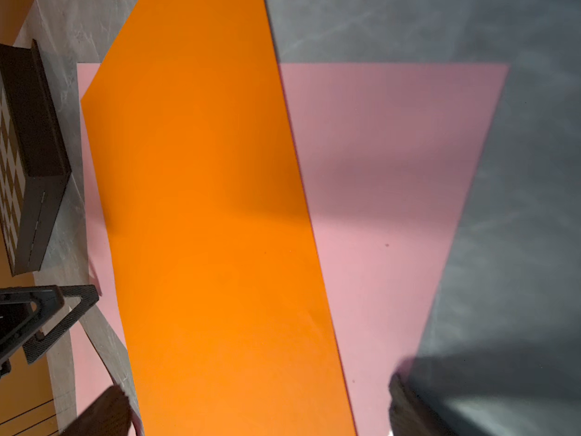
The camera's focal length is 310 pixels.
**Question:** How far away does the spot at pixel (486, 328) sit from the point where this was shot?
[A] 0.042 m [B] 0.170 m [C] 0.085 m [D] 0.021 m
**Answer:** C

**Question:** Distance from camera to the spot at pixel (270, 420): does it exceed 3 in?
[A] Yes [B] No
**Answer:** A

